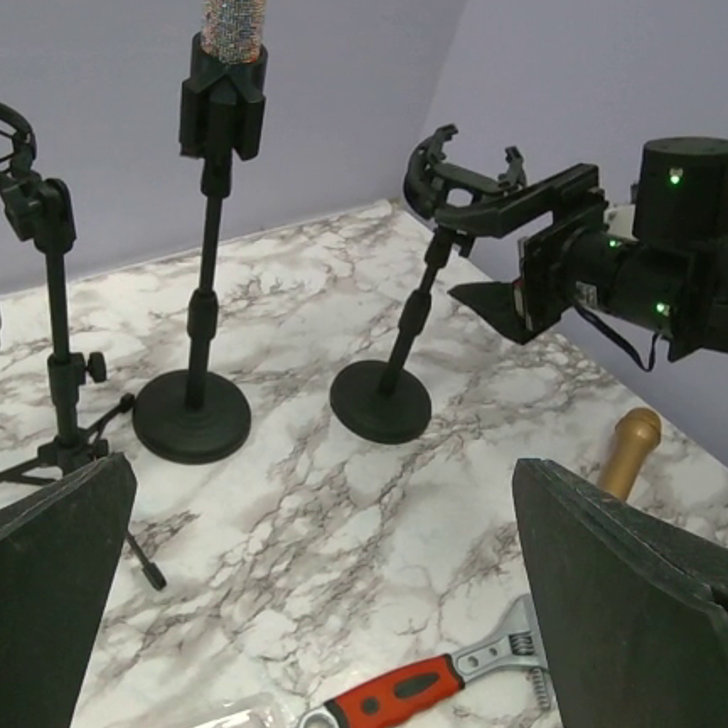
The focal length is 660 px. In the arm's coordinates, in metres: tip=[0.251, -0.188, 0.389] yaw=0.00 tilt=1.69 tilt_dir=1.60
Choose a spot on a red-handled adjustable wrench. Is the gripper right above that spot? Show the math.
Red-handled adjustable wrench: at (427, 698)
Going straight down, the gripper lands: below the image
Gap right in the image ≈ 0.147 m
Gap up in the image ≈ 0.105 m
Image right, in the arm's axes = (cos(yaw), sin(yaw)) = (cos(0.00), sin(0.00)) = (1.000, 0.000)
Image up, in the arm's axes = (-sin(yaw), cos(yaw)) = (0.000, 1.000)
Move = gap right × image right + gap up × image up = 0.147 × (1.000, 0.000) + 0.105 × (0.000, 1.000) = (0.147, 0.105) m
Goal = tip + move = (0.251, -0.188) + (0.147, 0.105) = (0.398, -0.083) m
Distance to move = √(0.147² + 0.105²) = 0.181 m
Lined up (within 0.02 m)? 0.181 ≥ 0.02, so no
